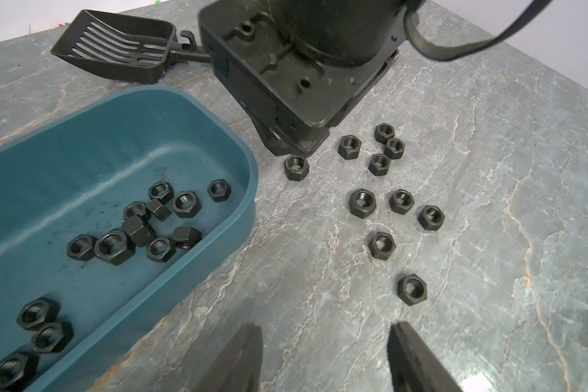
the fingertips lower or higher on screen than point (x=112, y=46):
Lower.
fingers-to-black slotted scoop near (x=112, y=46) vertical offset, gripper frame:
Up by 9.6cm.
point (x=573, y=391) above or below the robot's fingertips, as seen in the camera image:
Below.
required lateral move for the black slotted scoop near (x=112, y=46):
Left.
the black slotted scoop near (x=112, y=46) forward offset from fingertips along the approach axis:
32.2cm.
